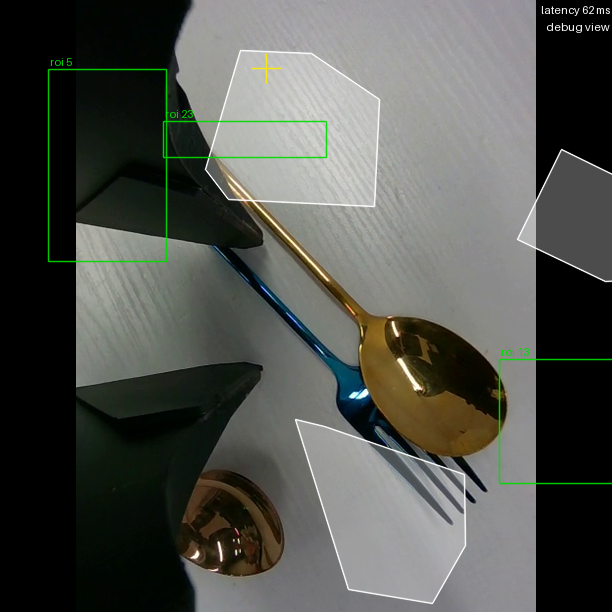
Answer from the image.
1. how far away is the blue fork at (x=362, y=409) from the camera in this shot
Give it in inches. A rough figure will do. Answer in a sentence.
It's roughly 6 in from the lens.
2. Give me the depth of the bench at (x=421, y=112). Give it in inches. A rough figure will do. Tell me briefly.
6 in or so.
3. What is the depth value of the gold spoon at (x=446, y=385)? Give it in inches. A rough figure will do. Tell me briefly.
Roughly 5 in from the viewpoint.
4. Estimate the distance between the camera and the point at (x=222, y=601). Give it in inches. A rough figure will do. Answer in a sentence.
It's roughly 6 in from the lens.
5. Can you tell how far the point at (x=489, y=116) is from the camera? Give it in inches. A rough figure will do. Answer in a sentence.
The point at (x=489, y=116) sits about 6 in away.
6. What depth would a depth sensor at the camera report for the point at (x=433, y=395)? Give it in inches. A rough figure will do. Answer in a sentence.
It's 5 in away.
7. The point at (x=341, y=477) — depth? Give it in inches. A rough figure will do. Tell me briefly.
6 in or so.
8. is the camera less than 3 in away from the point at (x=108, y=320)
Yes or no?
no
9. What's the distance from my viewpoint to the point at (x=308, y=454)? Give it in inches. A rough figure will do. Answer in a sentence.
I'd estimate 6 in.
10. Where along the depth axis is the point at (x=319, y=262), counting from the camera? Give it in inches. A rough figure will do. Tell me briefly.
Looks like 6 in.
